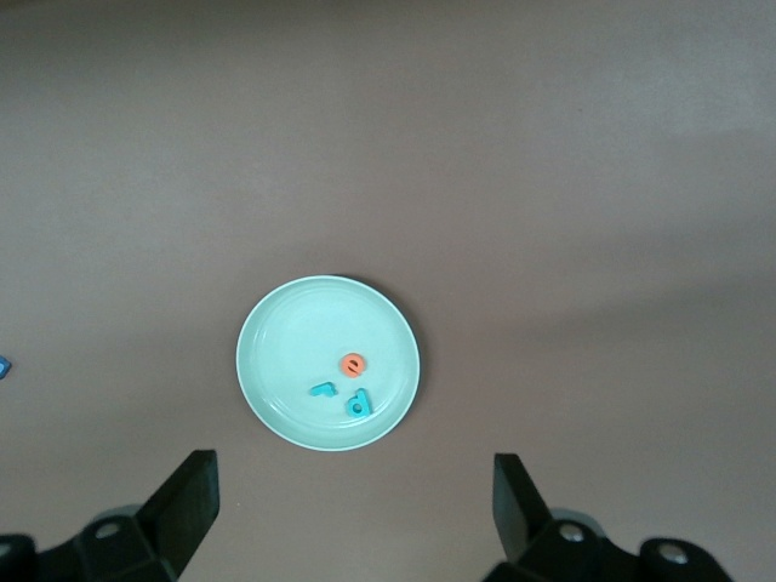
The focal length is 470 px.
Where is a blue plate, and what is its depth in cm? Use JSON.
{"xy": [327, 351], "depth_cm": 52.2}
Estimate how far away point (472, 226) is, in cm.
49.0
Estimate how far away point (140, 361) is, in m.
0.542
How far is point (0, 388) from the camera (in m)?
0.559
